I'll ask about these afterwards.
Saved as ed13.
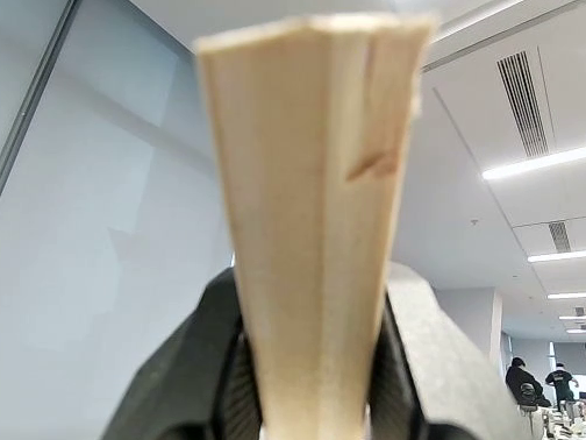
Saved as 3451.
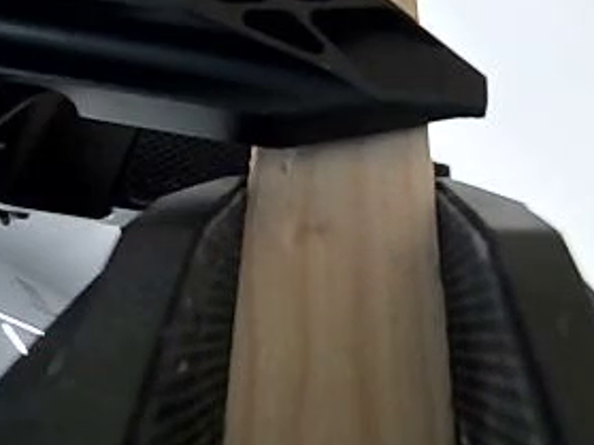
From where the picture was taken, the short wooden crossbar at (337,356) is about 3.5 inches away.
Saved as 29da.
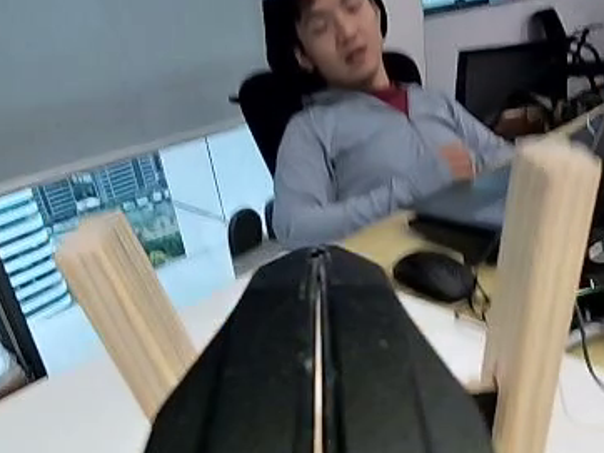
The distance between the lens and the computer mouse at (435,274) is 23.0 inches.
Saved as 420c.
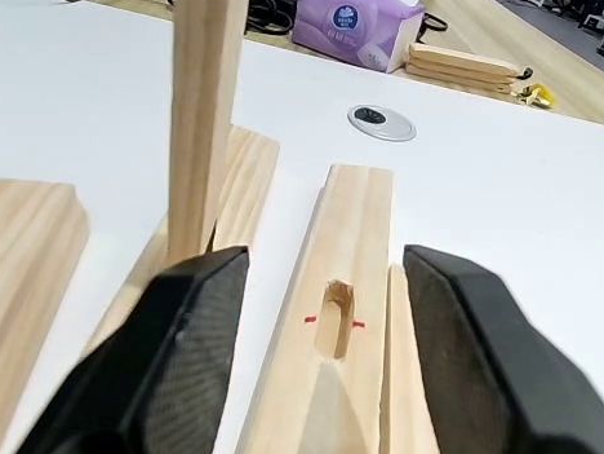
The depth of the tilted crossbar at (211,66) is 3.8 inches.
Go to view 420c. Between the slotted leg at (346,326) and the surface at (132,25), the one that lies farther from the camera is the surface at (132,25).
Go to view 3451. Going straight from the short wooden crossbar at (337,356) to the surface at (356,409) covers 0.3 inches.
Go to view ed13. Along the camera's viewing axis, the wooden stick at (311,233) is 2.2 inches out.
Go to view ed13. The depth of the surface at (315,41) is 1.8 inches.
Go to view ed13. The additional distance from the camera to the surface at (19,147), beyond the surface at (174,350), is 51.9 inches.
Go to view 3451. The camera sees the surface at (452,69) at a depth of 4.1 inches.
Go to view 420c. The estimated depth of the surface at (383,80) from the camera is 15.8 inches.
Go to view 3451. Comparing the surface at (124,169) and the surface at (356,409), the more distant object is the surface at (124,169).
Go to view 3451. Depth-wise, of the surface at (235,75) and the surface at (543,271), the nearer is the surface at (543,271).
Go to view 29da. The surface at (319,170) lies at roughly 39.6 inches from the camera.
